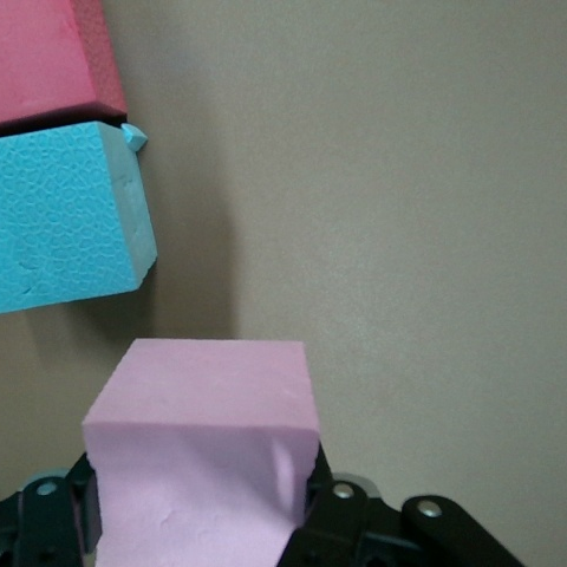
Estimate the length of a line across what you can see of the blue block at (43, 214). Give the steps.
Actual size ~ 5.7 cm
Edges: (29, 134), (59, 301)
Size in the image = sqrt((59 - 29)**2 + (301 - 134)**2) = 170 px
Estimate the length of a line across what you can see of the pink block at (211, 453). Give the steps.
Actual size ~ 6.0 cm
Edges: (88, 453), (315, 453)
Size in the image = 315 - 88 = 227 px
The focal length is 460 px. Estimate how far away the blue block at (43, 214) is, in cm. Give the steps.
Distance from the camera = focal length * actual size / size in the image = 460 * 5.7 / 170 = 15.4 cm
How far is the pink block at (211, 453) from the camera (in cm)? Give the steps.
Distance from the camera = focal length * actual size / size in the image = 460 * 6.0 / 227 = 12.2 cm
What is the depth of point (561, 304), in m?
0.24
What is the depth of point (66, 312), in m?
0.23
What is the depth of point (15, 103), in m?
0.15
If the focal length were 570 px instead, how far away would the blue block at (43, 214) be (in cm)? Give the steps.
Distance from the camera = focal length * actual size / size in the image = 570 * 5.7 / 170 = 19.1 cm
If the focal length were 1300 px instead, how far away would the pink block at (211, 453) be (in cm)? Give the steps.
Distance from the camera = focal length * actual size / size in the image = 1300 * 6.0 / 227 = 34.4 cm
